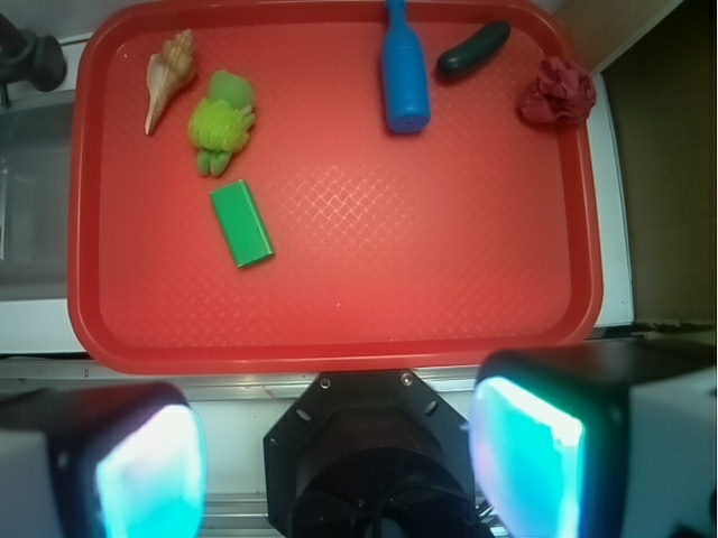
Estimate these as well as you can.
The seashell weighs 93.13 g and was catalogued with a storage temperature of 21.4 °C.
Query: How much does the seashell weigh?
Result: The seashell weighs 93.13 g.
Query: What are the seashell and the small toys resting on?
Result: They are resting on a red plastic tray with a textured surface.
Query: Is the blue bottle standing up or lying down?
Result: The blue bottle is lying down on its side.
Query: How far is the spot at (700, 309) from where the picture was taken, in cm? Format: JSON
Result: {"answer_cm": 23.7}
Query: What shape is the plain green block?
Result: A rectangular block
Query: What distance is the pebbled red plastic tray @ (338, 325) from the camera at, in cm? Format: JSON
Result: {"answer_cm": 28.7}
